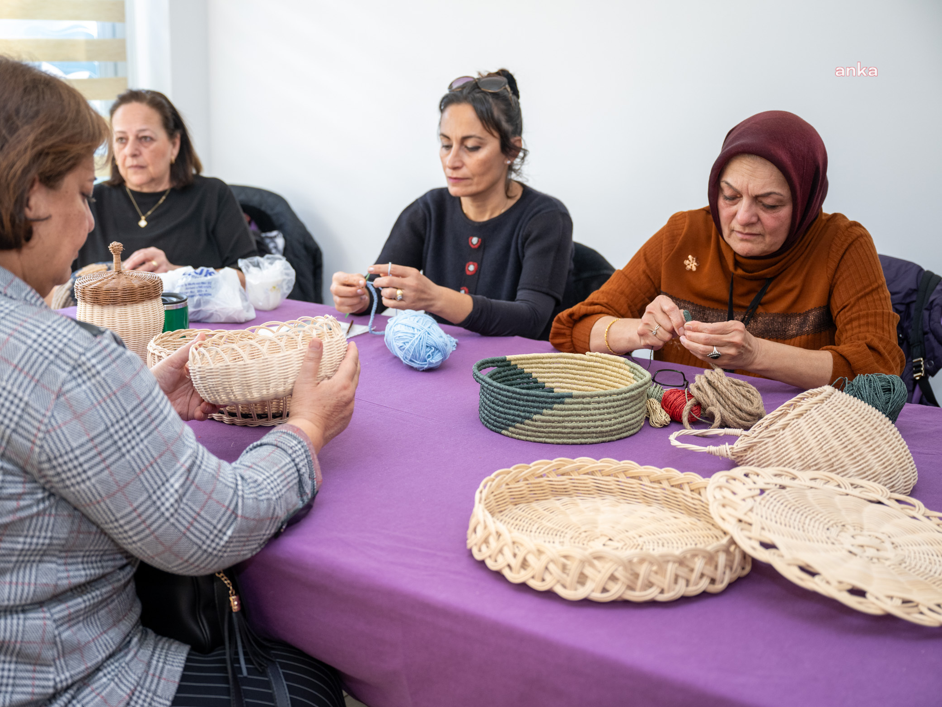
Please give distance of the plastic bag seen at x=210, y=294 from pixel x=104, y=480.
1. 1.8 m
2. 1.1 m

2.

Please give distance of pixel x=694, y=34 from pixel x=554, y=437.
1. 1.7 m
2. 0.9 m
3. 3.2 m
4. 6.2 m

1.

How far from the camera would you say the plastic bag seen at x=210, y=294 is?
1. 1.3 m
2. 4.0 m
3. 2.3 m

3.

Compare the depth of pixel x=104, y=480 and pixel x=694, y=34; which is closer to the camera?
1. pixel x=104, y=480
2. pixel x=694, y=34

1.

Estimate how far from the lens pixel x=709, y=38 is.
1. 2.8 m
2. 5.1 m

1.

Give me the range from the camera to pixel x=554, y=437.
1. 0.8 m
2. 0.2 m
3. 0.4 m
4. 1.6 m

4.

